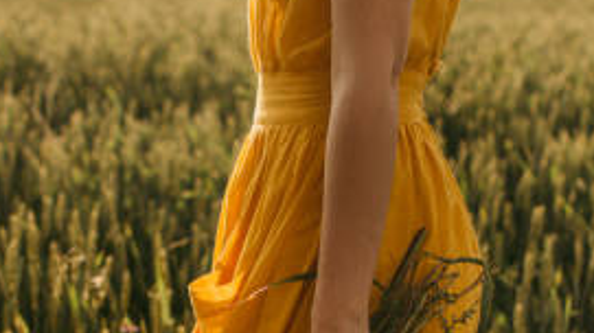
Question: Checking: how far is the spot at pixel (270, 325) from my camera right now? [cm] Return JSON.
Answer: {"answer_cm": 146}

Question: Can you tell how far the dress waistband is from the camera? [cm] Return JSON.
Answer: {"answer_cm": 147}

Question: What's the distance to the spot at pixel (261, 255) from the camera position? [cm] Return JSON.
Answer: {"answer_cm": 148}

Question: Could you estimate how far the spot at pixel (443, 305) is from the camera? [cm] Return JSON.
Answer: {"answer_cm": 148}

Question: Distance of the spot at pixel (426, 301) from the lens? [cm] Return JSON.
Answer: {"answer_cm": 144}

